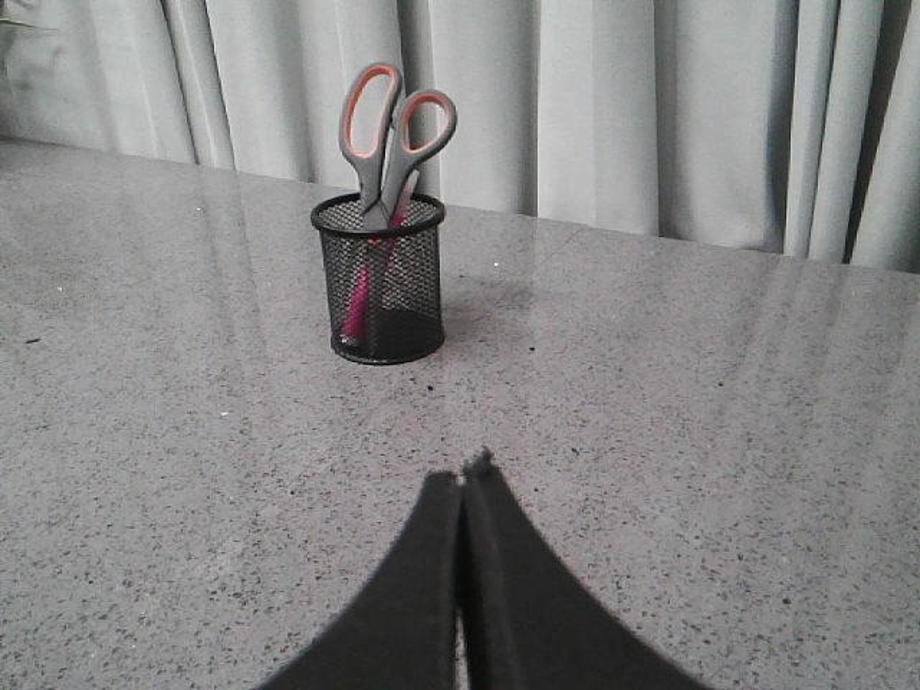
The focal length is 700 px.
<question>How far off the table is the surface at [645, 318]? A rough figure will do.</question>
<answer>It's 0.00 meters up.</answer>
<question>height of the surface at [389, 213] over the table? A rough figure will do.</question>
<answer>It's 0.09 meters up.</answer>
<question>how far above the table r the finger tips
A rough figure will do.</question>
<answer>The tips are 0.16 meters up.</answer>
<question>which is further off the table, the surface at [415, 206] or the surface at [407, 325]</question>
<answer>It's the surface at [415, 206].</answer>
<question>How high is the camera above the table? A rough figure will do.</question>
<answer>The camera is at 0.24 meters.</answer>
